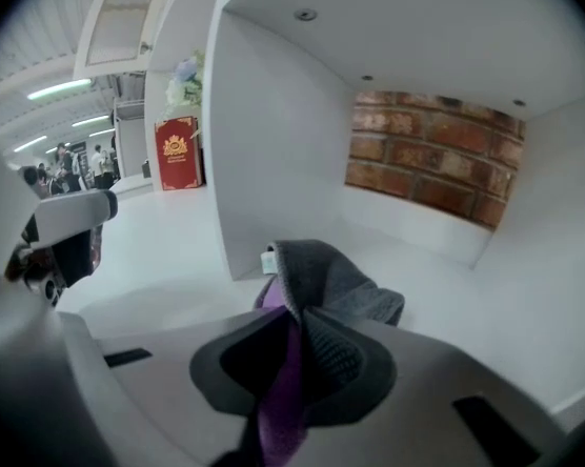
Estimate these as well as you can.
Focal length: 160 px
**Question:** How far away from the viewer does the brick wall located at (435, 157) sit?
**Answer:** 20.9 cm

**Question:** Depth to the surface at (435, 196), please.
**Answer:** 23.4 cm

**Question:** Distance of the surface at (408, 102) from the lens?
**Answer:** 19.7 cm

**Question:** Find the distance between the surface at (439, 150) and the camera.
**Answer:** 20.0 cm

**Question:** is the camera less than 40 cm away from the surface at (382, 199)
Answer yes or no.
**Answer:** yes

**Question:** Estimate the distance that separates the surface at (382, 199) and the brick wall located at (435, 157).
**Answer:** 14.1 cm

